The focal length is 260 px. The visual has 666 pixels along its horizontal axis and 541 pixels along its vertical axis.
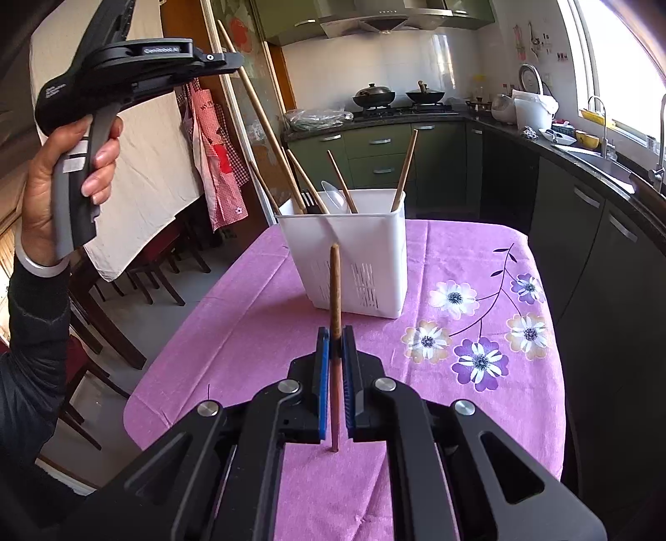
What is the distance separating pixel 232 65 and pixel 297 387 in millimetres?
257

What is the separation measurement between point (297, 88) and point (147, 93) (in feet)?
7.173

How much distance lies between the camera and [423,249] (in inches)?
17.08

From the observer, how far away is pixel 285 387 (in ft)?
0.267

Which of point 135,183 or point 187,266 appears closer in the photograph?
point 135,183

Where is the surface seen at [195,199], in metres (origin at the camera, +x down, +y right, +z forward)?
(-0.410, -0.735, 1.211)

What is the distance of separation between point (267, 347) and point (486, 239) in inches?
16.74

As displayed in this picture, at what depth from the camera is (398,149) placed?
1.590 m

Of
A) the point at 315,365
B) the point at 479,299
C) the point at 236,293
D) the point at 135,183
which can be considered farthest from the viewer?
the point at 135,183

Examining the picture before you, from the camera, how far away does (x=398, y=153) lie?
1.614 metres

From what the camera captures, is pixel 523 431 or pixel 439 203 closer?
pixel 523 431

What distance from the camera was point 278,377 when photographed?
0.302 m

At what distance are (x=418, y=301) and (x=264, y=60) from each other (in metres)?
1.974

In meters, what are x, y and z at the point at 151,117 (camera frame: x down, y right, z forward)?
(-0.743, -0.846, 0.815)

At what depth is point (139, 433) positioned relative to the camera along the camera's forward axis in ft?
0.804

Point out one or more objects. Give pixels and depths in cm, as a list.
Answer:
- desk (458, 258): 39.6 cm

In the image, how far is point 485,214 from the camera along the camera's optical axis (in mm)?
1454

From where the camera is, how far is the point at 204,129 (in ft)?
3.425
